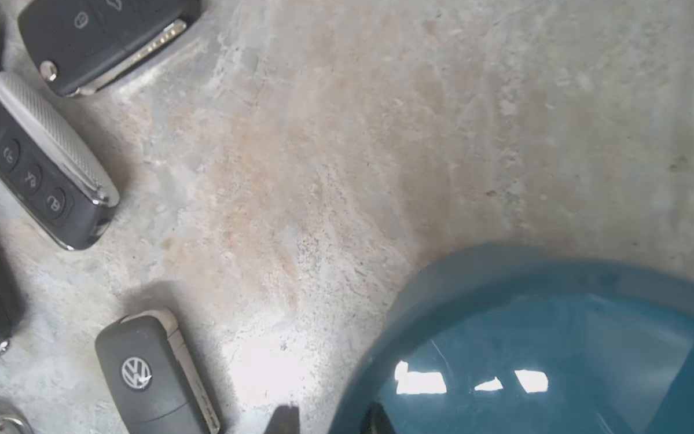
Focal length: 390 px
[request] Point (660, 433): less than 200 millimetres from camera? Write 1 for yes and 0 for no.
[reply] 1
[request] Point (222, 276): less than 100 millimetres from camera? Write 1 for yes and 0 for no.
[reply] 0
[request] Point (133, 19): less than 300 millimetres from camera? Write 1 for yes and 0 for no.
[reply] 1
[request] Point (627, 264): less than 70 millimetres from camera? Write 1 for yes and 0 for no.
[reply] 0
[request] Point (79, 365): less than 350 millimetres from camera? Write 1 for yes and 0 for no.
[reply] 1
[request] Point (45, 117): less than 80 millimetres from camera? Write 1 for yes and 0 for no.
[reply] 0
